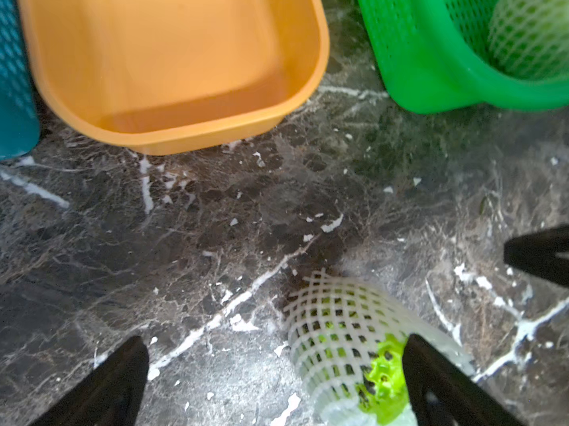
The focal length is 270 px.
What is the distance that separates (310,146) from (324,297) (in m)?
0.11

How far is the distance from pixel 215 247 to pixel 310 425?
0.459 feet

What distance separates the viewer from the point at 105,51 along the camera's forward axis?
0.19 metres

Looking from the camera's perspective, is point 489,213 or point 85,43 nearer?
point 85,43

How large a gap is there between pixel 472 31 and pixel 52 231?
388 mm

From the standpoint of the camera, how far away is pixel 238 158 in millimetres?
209

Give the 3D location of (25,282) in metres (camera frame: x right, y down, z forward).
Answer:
(-0.174, 0.044, 0.175)

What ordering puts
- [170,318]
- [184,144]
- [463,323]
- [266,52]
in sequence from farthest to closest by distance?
[463,323], [266,52], [170,318], [184,144]

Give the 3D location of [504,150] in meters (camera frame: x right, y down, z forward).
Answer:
(0.205, -0.055, 0.258)

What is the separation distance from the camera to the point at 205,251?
7.84 inches

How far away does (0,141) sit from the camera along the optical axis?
0.14 meters

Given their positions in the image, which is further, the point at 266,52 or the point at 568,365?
the point at 568,365

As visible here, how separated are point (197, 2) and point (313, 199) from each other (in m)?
0.18

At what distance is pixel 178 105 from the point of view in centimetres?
19.9

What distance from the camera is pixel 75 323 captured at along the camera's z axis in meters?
0.18

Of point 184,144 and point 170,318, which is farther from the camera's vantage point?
point 170,318

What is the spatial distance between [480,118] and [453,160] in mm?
50

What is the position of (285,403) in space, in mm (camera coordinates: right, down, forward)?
(0, 129, 202)

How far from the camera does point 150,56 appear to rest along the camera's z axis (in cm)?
19.8

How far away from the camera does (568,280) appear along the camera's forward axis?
13.9 centimetres

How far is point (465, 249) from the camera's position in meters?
0.24

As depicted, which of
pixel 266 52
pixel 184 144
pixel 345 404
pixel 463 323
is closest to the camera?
pixel 345 404

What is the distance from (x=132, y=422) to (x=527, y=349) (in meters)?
0.30
